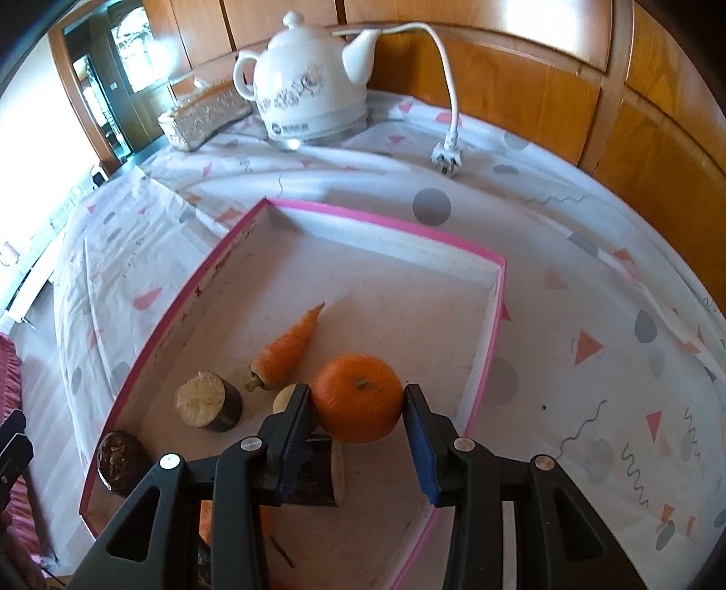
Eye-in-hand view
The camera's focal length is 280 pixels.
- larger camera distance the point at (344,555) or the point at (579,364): The point at (579,364).
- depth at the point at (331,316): 17.2 cm.
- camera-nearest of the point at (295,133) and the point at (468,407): The point at (468,407).
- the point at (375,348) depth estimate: 15.9 cm.
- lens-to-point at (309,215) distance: 19.6 cm.
